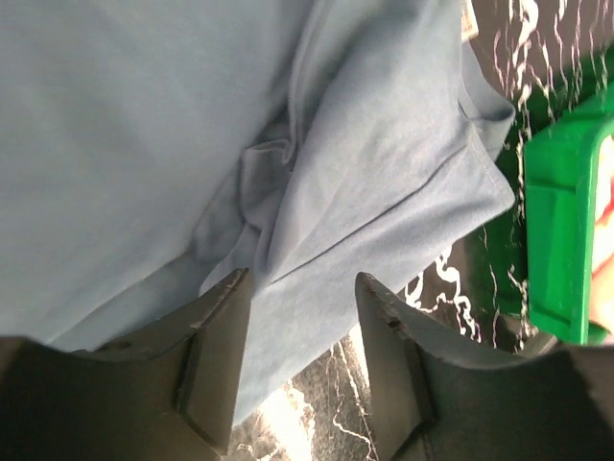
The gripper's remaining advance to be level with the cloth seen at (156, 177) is 4.5 cm.
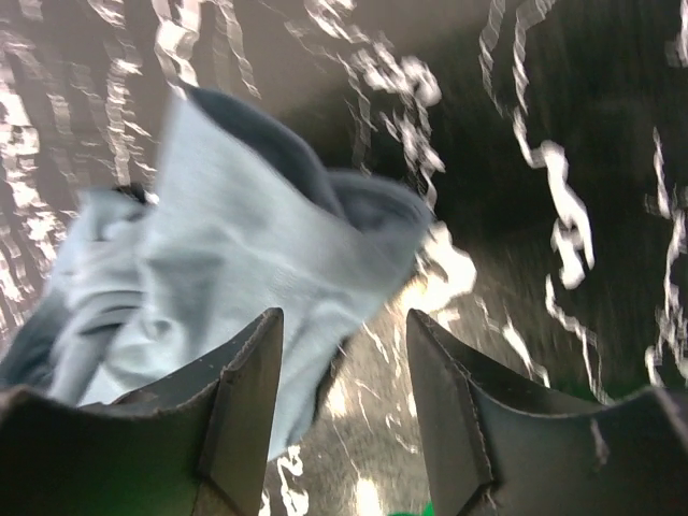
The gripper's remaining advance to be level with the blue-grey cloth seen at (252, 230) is 3.3 cm.
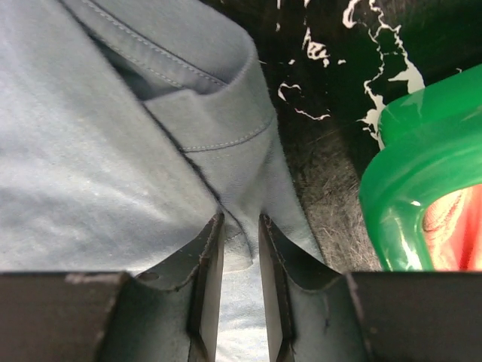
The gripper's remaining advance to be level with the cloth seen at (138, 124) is 1.6 cm.
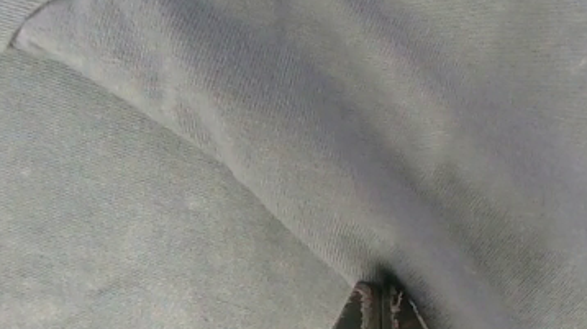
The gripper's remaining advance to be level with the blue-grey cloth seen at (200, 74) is 2.5 cm.
